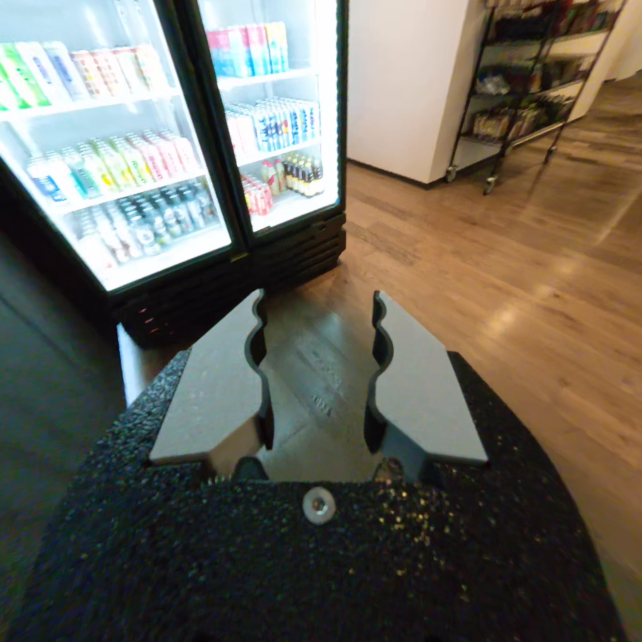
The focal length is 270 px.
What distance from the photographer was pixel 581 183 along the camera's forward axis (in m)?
2.638

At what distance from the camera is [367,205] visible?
2.578m

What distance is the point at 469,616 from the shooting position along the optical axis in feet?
0.126

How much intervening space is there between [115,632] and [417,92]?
3201 millimetres

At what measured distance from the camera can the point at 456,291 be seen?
1.697 metres

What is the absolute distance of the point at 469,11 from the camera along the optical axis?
186.8cm

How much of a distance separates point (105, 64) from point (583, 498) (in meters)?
2.243

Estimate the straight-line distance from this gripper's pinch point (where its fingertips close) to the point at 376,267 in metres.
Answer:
1.841

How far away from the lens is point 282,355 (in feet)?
4.728

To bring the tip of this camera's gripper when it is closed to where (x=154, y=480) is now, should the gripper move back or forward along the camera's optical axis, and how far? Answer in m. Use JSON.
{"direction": "back", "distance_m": 0.095}

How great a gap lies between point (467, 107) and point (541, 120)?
0.724 metres

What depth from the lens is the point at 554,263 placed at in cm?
182.2

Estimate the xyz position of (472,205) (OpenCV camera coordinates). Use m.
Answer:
(1.382, -1.050, 2.454)

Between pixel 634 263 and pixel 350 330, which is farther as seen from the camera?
pixel 634 263

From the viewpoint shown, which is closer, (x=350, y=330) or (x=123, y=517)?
(x=123, y=517)

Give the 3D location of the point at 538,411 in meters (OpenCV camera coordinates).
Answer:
(0.934, 0.390, 1.157)

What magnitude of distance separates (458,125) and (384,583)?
3.273 meters

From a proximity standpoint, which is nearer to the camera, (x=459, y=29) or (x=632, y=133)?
(x=459, y=29)

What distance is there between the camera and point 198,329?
1.517m

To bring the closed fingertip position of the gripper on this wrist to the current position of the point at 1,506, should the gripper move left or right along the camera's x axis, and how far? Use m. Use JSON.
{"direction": "left", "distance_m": 0.557}

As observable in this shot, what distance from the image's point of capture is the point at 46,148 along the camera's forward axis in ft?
4.022

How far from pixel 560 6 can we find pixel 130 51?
102.76 inches

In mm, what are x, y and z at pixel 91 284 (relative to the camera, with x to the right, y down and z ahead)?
(-925, -146, 1087)

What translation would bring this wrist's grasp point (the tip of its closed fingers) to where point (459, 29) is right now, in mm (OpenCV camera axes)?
(992, -2072, 1776)

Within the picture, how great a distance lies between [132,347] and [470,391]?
1793 millimetres

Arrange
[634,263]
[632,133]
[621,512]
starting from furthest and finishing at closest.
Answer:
[632,133] → [634,263] → [621,512]

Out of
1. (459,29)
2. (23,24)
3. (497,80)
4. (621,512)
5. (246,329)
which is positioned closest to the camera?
(246,329)
